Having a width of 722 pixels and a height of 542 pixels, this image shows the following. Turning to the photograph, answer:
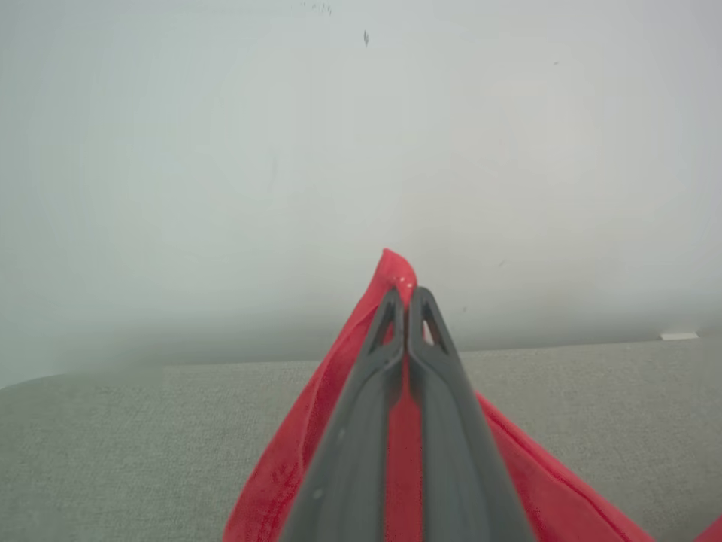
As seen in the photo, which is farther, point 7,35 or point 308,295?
point 308,295

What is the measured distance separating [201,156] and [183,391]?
20.5 cm

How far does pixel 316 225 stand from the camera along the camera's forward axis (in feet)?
1.278

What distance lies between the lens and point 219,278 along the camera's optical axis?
449 millimetres

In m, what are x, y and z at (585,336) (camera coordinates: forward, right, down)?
(0.540, 0.350, 0.103)

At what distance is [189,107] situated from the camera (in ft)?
1.000

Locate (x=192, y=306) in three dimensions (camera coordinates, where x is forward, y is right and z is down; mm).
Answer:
(486, -210, 44)

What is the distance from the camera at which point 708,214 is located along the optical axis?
0.367 m

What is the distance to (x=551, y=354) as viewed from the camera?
0.358m

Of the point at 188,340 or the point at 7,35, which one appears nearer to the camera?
the point at 7,35

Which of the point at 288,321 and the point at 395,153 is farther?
the point at 288,321

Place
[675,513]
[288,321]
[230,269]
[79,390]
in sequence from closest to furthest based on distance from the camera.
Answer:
1. [675,513]
2. [79,390]
3. [230,269]
4. [288,321]

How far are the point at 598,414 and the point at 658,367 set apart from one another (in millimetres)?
103

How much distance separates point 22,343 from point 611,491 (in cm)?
72.5

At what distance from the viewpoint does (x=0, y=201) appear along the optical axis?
0.375 meters

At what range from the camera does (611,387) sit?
0.324 metres

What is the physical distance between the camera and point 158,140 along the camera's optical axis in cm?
32.6

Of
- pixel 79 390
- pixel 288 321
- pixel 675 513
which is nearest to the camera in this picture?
pixel 675 513

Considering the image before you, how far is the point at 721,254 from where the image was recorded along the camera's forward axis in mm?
411

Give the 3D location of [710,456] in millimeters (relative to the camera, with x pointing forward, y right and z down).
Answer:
(270, 290, 156)

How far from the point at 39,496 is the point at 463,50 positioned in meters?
0.444

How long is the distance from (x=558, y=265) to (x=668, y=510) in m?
0.263

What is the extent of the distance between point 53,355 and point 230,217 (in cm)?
38.8
